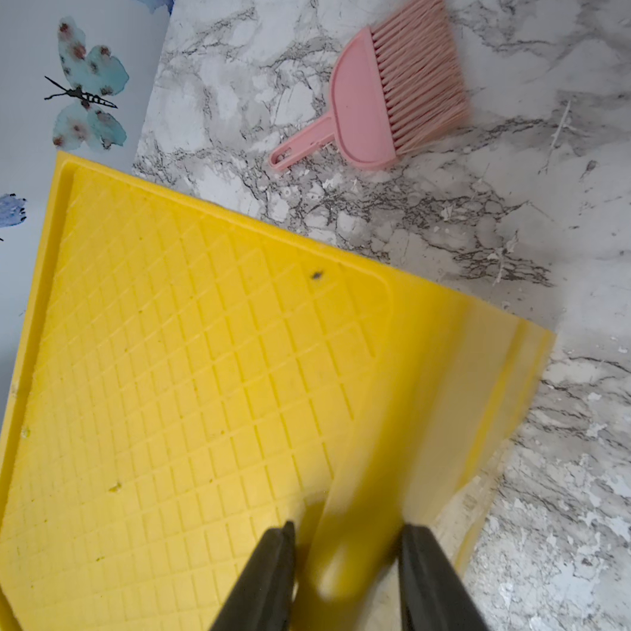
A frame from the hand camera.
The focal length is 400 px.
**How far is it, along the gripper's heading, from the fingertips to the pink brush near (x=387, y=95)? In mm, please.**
317 mm

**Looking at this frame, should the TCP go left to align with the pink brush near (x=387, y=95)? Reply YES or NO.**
NO

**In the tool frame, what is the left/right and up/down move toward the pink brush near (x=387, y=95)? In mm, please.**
39 mm right; 100 mm up

